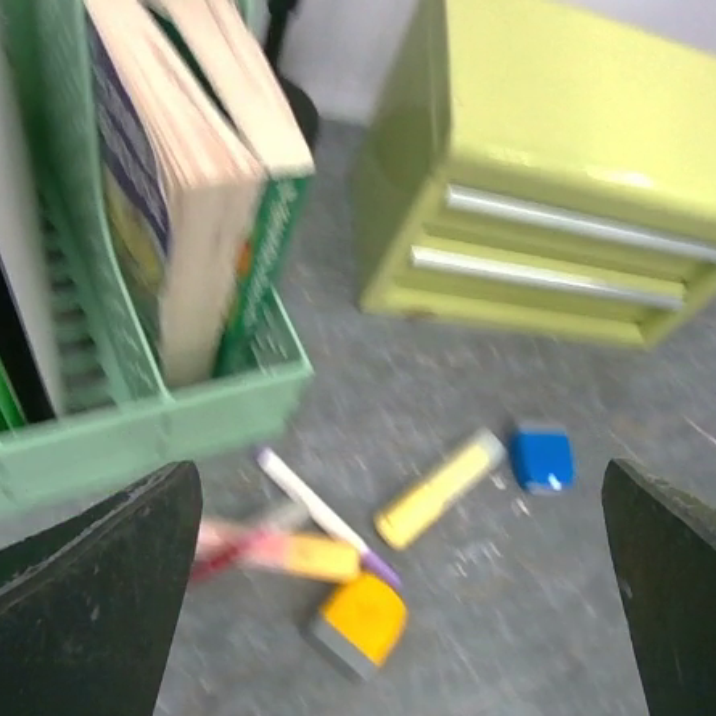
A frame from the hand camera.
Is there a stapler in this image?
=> No.
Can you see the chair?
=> No.
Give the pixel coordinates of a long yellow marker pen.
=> <438, 486>
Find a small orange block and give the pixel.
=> <359, 620>
